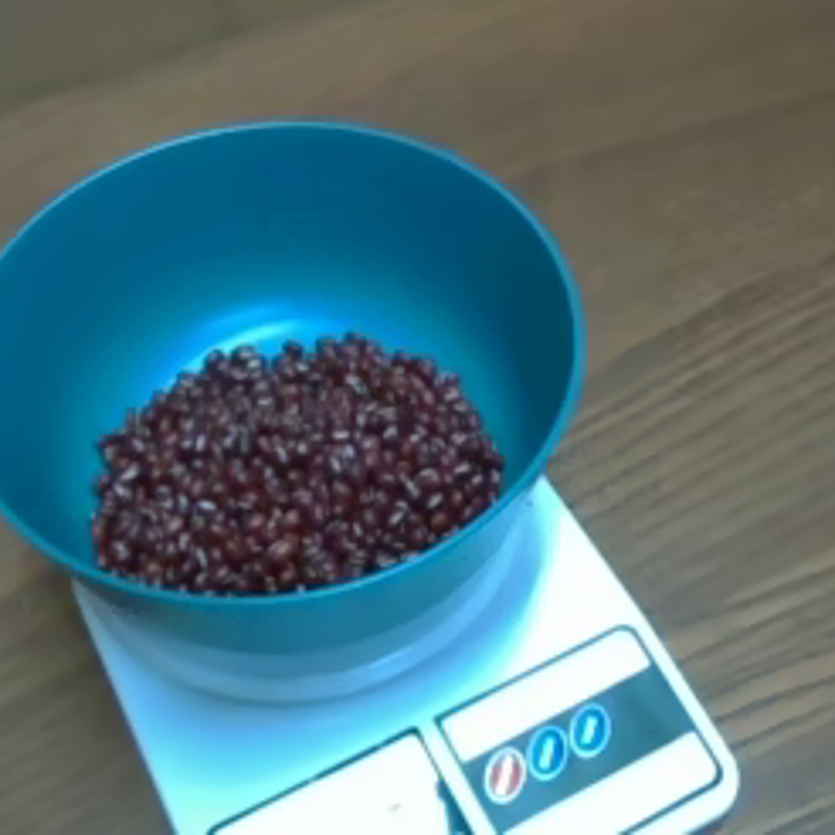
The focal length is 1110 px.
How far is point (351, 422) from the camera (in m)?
0.34
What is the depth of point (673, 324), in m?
0.43
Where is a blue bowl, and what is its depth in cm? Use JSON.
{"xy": [266, 235], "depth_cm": 35.7}
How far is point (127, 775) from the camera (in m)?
0.34
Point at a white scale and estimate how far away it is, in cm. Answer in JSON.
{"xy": [425, 778], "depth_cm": 31.7}
